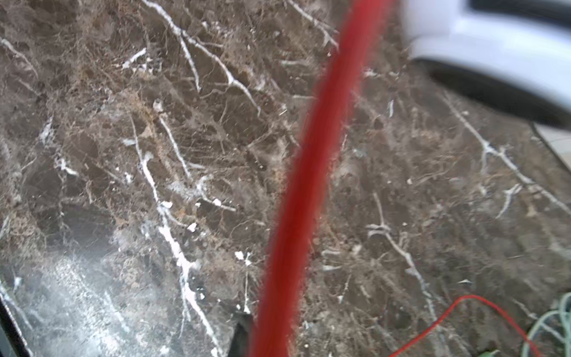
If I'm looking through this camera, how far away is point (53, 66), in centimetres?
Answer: about 32.4 cm
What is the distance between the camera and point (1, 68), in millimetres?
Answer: about 308 mm
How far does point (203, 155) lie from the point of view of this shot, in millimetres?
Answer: about 350 mm
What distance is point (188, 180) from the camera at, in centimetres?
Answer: about 33.9 cm
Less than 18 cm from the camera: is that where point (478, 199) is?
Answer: no
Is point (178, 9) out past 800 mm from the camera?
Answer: no
